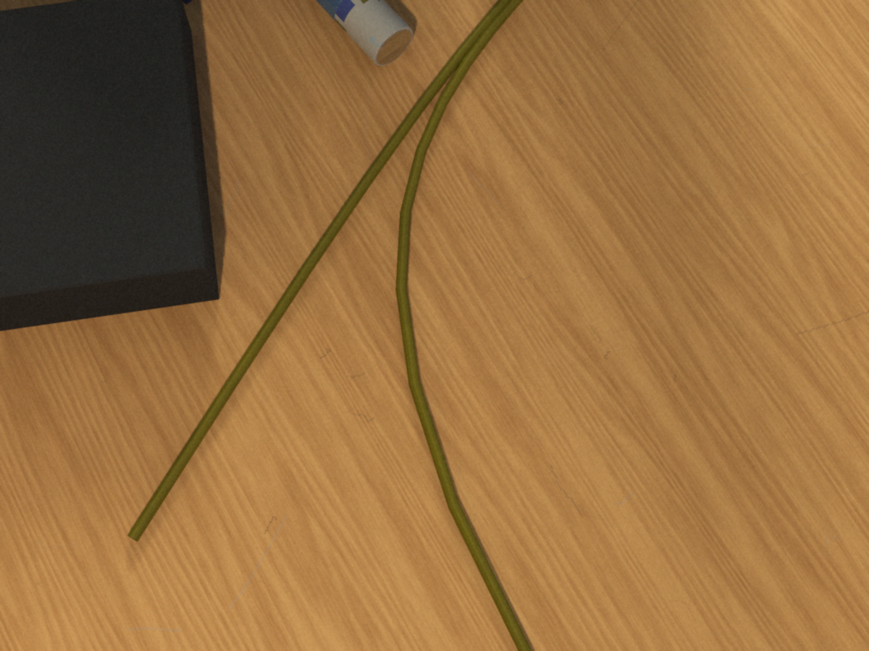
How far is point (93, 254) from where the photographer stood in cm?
51.0

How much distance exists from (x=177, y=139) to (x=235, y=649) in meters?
0.196

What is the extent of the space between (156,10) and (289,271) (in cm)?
12.0

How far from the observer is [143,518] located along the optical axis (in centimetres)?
50.2

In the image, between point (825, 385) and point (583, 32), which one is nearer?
point (825, 385)

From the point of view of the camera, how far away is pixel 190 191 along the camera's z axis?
0.519 metres

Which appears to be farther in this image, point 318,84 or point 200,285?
point 318,84

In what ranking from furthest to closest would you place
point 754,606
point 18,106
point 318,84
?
1. point 318,84
2. point 18,106
3. point 754,606

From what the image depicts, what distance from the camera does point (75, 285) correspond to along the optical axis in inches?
19.91

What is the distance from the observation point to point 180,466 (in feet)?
1.673

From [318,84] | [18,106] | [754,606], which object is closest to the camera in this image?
[754,606]

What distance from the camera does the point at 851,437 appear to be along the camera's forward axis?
51.6cm

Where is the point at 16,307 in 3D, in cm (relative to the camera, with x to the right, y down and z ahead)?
(-16.0, -0.7, 51.5)

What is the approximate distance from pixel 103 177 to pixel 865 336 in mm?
304

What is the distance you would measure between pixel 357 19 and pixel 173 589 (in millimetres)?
243

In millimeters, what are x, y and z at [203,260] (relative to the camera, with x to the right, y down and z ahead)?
(-87, -25, 509)

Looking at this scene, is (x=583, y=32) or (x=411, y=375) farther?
(x=583, y=32)

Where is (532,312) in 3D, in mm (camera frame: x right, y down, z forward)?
(39, -5, 535)

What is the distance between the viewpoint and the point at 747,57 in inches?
22.68

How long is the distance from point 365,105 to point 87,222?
12.8 centimetres

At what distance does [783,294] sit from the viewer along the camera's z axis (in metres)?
0.537

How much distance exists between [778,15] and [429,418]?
23.7 cm

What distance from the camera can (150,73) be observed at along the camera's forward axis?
53.8 cm
